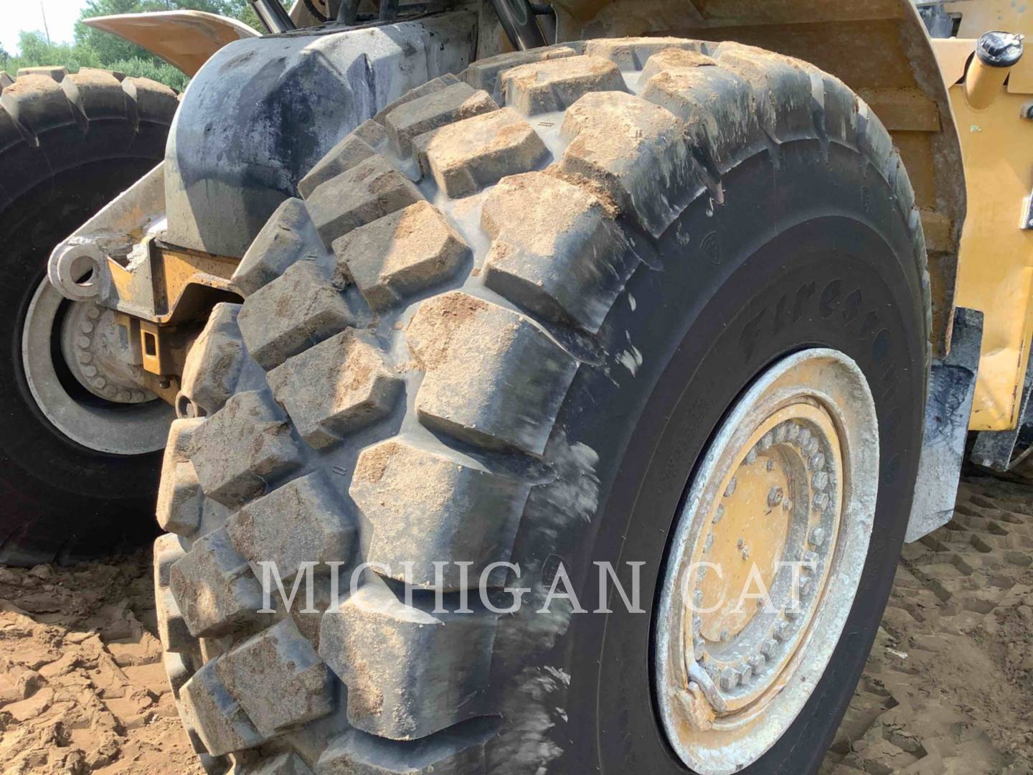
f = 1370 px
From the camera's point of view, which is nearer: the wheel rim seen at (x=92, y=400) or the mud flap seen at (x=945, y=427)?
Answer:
mud flap
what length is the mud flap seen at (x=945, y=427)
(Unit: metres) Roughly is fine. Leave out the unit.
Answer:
0.6
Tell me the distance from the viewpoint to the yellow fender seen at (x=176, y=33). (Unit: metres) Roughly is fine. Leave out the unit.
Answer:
4.0
